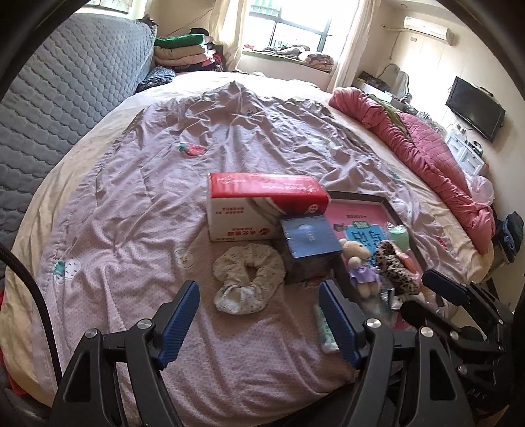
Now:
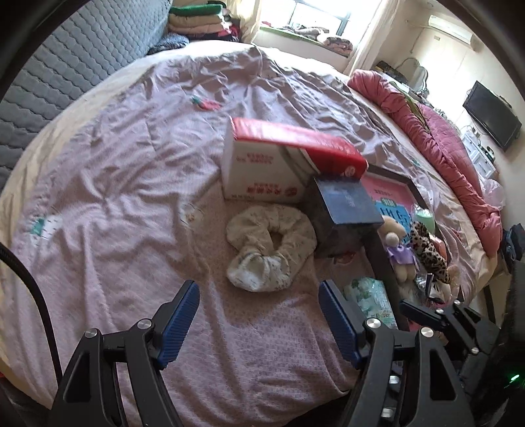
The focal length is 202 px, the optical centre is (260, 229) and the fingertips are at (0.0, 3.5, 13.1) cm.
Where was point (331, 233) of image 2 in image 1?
[294, 265]
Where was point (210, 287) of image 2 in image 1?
[202, 312]
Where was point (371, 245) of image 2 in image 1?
[337, 268]
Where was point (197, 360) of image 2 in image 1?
[195, 365]
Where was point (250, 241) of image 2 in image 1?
[229, 277]
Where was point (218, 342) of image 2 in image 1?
[209, 351]
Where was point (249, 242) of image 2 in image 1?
[229, 277]
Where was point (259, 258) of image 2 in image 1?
[237, 289]
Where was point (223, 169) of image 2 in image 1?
[208, 216]
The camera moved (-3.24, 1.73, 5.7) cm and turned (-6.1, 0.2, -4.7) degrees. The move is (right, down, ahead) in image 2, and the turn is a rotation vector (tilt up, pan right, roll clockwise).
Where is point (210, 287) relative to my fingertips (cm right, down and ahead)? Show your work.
Match in image 1: (202, 312)
Lens distortion: too large to triangulate
Depth by eye: about 17.2 cm
Right of the camera: about -4.5 cm
Down from the camera: about 5.2 cm
Offset = (right, down, depth) - fingertips = (-4.5, 5.2, 17.2) - (0.0, 3.5, 13.1) = (-4.5, 1.7, 4.1) cm
Between the fingers? no
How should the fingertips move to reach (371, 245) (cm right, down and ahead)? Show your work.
Match in image 1: (337, 268)
Lens distortion: too large to triangulate
Depth by eye: about 23.5 cm
Right of the camera: about 14.5 cm
Down from the camera: about 2.0 cm
Offset = (right, down, depth) - fingertips = (14.5, 2.0, 23.5) - (0.0, 3.5, 13.1) = (14.5, -1.5, 10.4) cm
Between the fingers? no
